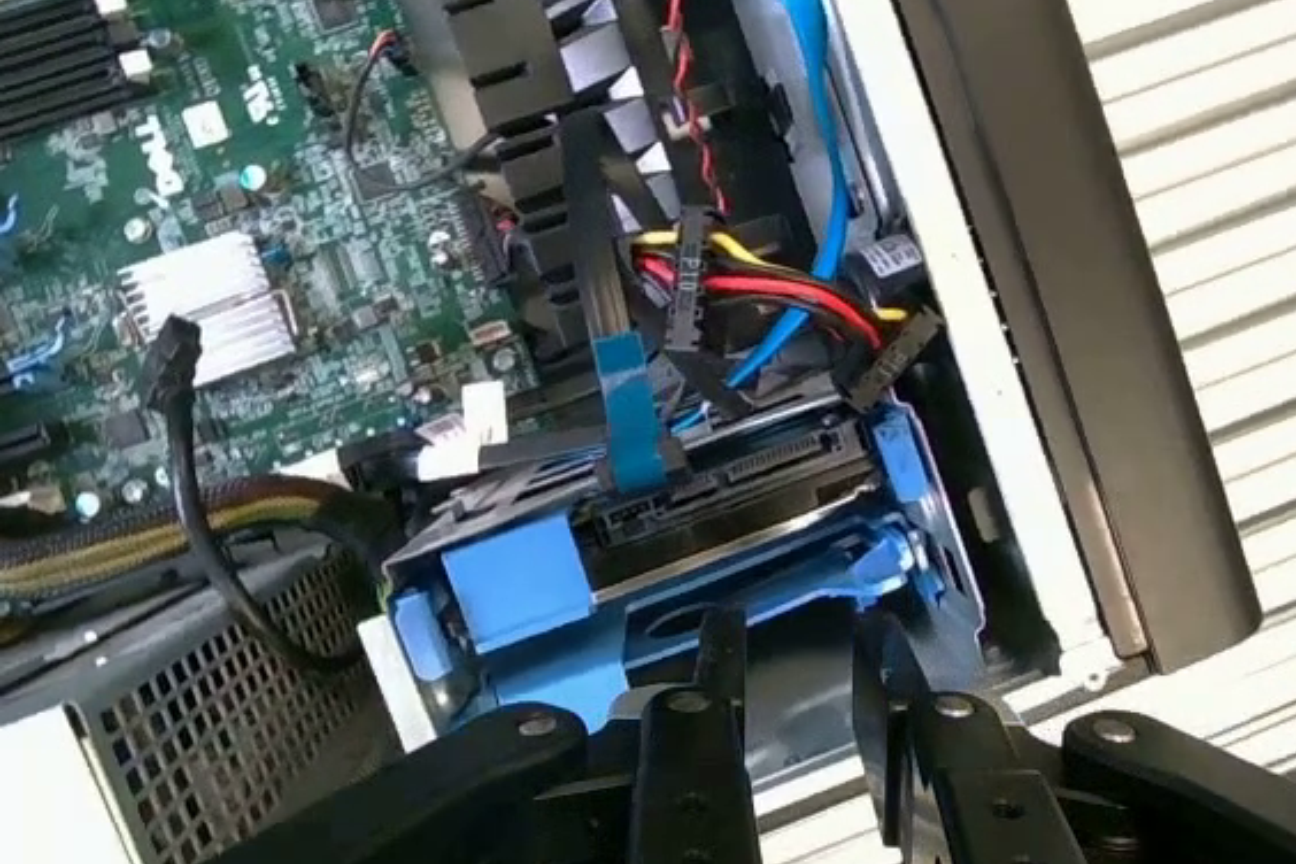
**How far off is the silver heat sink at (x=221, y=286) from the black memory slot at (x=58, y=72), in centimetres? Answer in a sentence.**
That's roughly 8.9 centimetres.

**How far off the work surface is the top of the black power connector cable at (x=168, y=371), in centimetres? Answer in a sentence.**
It reaches 12.1 centimetres.

